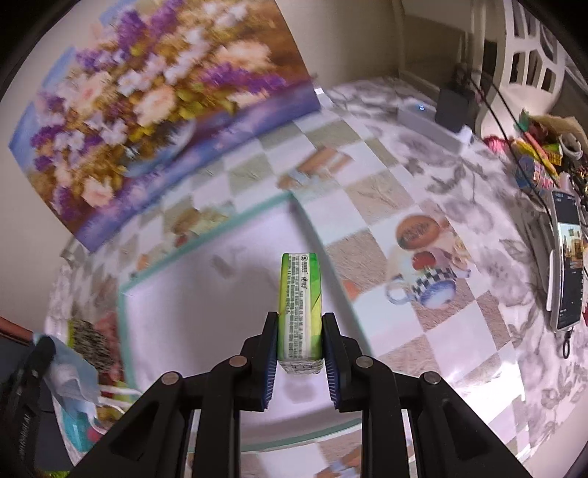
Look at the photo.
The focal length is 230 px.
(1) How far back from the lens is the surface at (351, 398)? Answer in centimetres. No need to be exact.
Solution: 6 cm.
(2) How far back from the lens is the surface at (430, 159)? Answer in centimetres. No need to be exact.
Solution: 24 cm.
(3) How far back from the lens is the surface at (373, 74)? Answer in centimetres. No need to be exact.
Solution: 35 cm.
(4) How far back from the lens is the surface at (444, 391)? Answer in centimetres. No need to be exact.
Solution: 6 cm.
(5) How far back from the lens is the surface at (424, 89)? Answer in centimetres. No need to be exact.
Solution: 30 cm.
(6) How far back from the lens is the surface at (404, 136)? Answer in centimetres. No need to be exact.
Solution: 26 cm.
